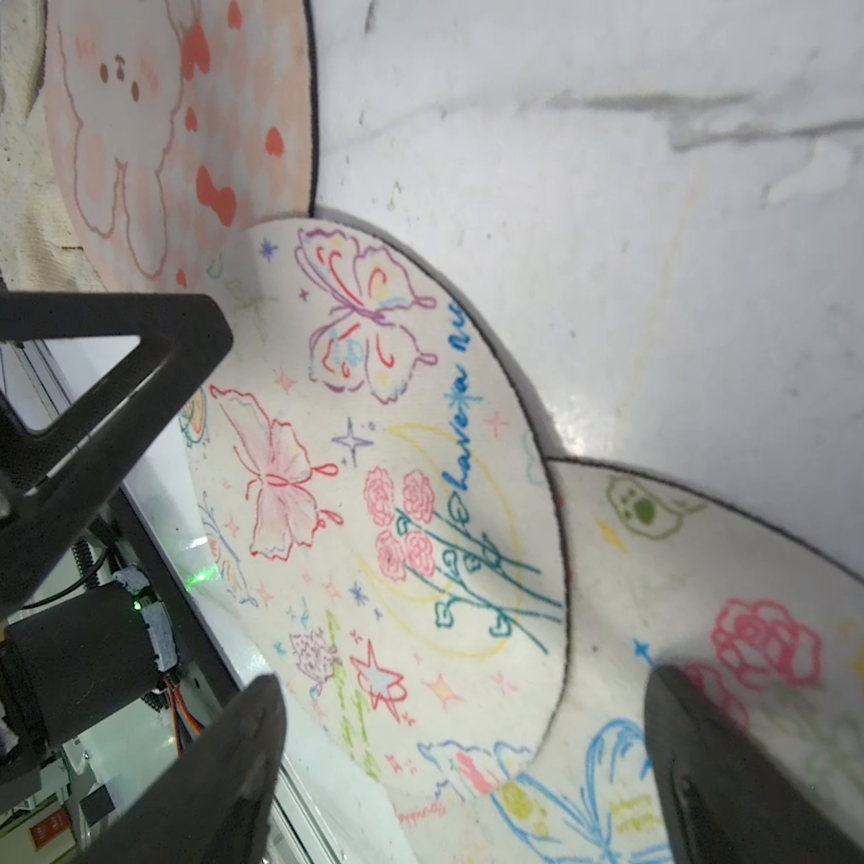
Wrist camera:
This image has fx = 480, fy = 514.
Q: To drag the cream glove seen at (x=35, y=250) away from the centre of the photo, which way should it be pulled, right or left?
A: left
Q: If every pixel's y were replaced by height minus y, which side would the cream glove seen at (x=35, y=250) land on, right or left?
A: left
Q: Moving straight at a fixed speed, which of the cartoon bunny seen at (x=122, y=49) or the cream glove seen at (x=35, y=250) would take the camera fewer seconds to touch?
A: the cartoon bunny
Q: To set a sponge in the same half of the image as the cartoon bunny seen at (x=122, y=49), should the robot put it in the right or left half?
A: left
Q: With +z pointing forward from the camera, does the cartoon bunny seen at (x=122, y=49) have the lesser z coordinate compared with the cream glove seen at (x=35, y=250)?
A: yes
